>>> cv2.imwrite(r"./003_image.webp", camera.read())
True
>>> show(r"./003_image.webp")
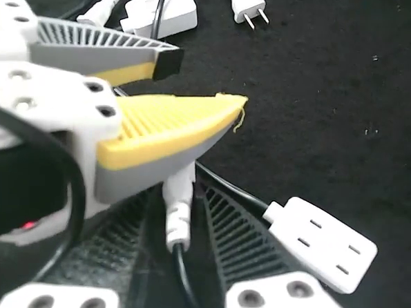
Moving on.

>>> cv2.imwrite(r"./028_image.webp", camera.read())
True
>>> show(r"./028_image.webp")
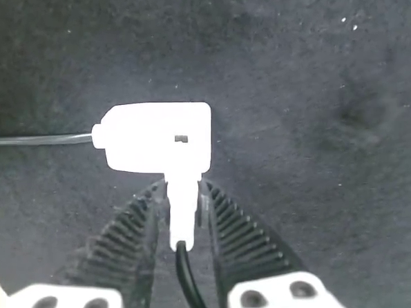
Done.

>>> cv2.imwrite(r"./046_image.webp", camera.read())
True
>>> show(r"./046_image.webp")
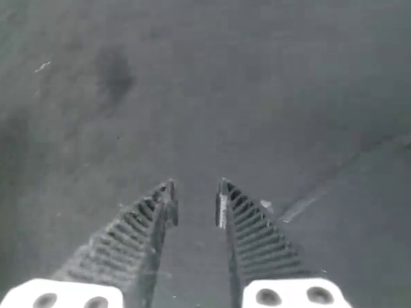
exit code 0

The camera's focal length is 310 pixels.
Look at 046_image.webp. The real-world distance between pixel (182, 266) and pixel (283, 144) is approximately 12.4 cm.
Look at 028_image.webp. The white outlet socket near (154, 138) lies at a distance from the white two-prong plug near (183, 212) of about 3.4 cm.
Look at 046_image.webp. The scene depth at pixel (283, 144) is 23.8 cm.
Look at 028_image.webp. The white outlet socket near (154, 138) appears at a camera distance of 13.3 cm.
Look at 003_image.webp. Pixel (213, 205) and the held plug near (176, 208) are 1.4 cm apart.
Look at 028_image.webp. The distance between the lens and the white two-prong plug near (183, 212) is 12.5 cm.
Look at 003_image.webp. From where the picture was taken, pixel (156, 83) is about 22.8 cm away.
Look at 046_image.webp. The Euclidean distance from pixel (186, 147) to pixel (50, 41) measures 12.2 cm.
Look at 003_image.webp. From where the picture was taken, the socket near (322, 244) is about 16.3 cm away.
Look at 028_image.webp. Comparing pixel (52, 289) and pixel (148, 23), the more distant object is pixel (148, 23).
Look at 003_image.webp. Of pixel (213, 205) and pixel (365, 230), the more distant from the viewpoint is pixel (365, 230).
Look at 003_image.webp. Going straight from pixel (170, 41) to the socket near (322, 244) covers 17.7 cm.
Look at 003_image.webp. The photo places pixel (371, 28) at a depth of 24.3 cm.
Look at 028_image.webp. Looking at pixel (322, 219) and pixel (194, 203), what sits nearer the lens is pixel (194, 203).
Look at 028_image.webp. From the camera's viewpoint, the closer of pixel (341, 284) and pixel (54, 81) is pixel (54, 81).
